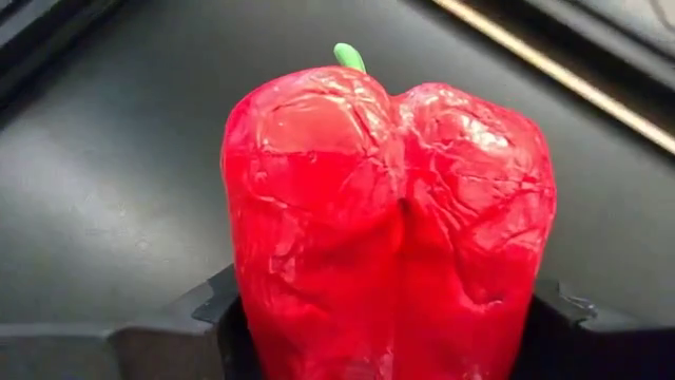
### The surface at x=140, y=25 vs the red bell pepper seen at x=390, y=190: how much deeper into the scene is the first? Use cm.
Estimated 8.7cm.

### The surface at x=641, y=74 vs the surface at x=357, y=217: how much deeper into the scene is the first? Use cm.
Estimated 7.7cm.

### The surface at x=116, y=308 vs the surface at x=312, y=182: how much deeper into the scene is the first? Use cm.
Estimated 6.0cm.

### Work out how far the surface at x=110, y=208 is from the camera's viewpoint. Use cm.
It's about 13.0cm away.

